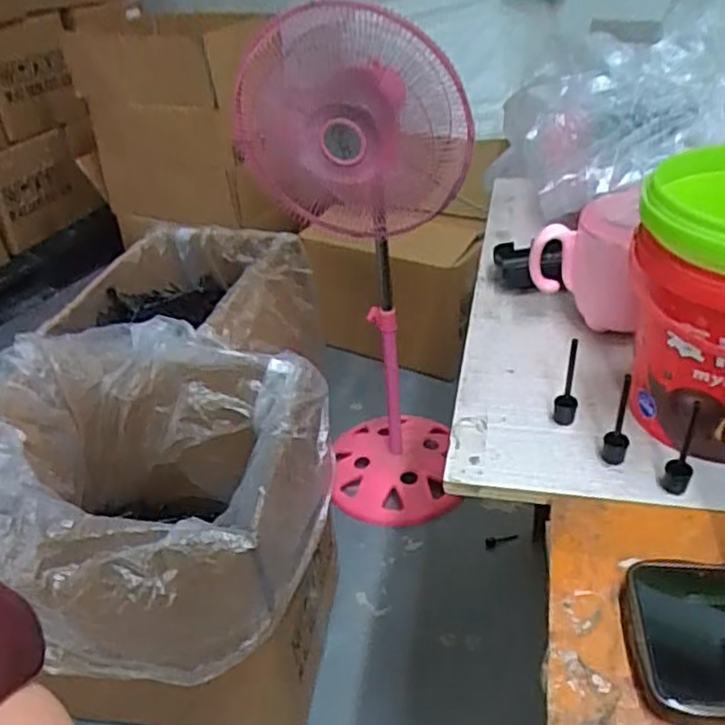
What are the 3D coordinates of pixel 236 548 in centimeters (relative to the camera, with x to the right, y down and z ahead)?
(-13.1, 19.5, 73.7)

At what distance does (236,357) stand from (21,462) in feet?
0.968

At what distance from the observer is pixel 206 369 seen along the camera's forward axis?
3.192 ft

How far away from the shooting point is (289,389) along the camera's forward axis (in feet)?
3.043

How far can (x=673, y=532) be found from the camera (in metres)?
0.376

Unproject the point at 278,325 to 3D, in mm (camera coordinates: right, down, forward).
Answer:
(-152, -67, 1280)

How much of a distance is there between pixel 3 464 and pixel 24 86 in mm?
1711

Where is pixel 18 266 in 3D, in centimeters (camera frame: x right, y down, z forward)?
(-105.1, -29.3, 218.9)

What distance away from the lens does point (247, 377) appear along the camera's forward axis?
96.4 cm

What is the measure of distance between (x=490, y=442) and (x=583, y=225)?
182 millimetres

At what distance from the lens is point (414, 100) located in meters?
0.965

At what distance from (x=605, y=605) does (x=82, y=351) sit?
0.874 meters

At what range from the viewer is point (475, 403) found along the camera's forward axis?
0.484m

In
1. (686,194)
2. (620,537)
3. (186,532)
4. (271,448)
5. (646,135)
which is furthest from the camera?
(271,448)

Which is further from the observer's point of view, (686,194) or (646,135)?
(646,135)

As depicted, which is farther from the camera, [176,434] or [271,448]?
[176,434]

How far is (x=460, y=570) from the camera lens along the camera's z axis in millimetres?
1241

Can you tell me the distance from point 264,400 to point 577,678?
68.8 cm

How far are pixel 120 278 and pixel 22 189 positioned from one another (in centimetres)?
105.1

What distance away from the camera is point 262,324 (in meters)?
1.241

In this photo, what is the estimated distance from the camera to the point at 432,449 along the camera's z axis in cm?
140.3

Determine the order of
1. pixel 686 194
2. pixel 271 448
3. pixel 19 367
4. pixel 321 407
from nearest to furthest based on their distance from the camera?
pixel 686 194, pixel 271 448, pixel 321 407, pixel 19 367

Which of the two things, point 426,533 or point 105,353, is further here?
point 426,533
